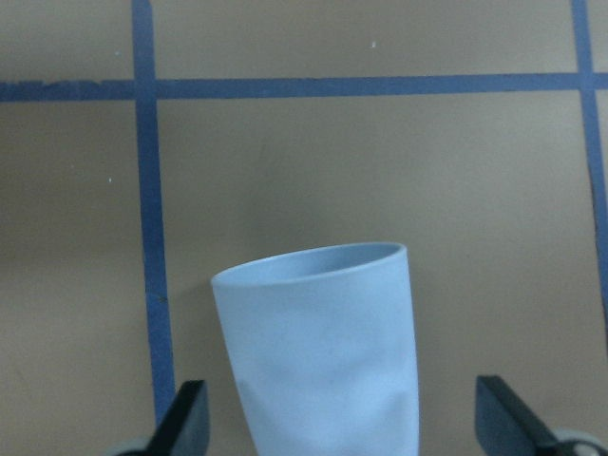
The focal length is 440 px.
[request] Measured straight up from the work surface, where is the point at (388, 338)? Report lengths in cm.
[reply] approx. 6.3 centimeters
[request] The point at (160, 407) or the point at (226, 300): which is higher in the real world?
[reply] the point at (226, 300)
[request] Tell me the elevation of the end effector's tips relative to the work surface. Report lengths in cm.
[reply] approx. 5.9 centimeters
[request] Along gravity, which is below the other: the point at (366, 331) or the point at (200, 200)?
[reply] the point at (200, 200)
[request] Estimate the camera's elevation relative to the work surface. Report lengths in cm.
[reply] approx. 21.9 centimeters
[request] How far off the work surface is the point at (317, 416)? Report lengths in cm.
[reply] approx. 6.6 centimeters
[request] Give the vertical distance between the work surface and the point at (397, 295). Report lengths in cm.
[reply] approx. 5.9 centimeters
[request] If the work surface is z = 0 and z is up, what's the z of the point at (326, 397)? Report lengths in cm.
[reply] approx. 6.7 centimeters
